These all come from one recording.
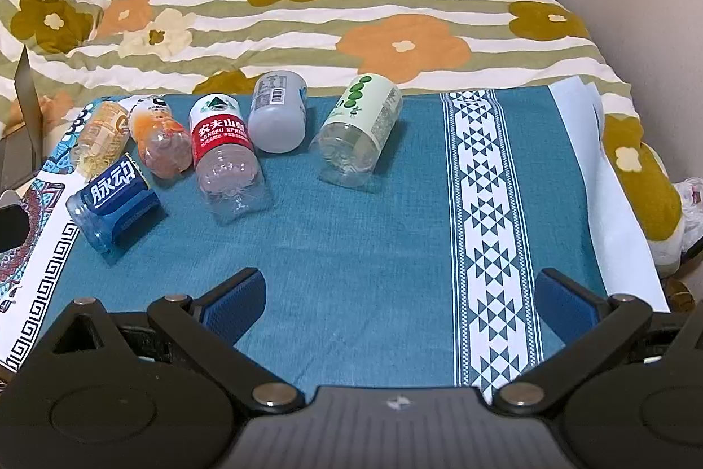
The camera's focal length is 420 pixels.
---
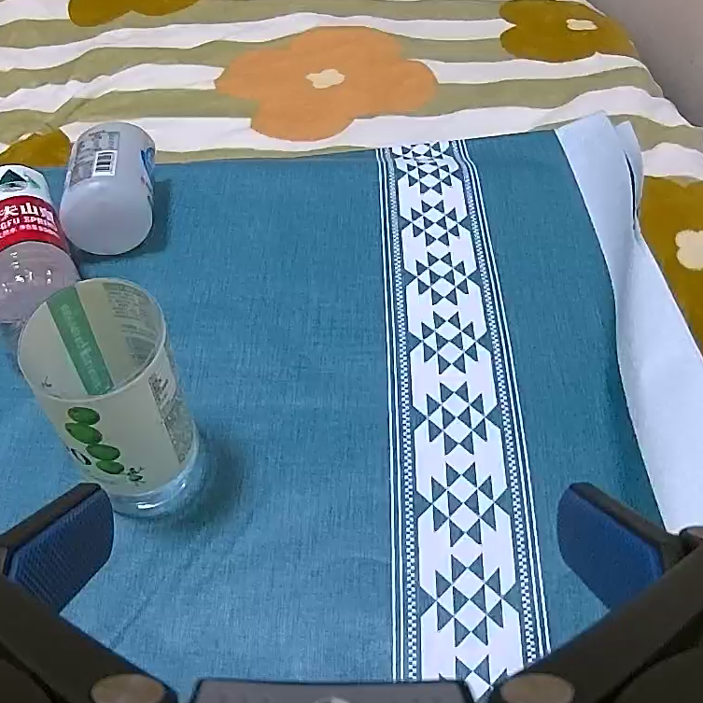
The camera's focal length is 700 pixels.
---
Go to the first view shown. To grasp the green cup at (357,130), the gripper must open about 6.0 cm.
